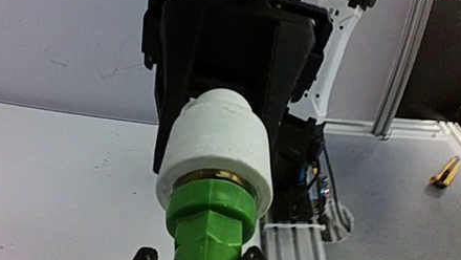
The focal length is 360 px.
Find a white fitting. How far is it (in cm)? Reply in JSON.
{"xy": [217, 132], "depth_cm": 11.1}
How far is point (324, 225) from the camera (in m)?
0.533
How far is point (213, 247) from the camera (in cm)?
8.4
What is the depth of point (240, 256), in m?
0.087
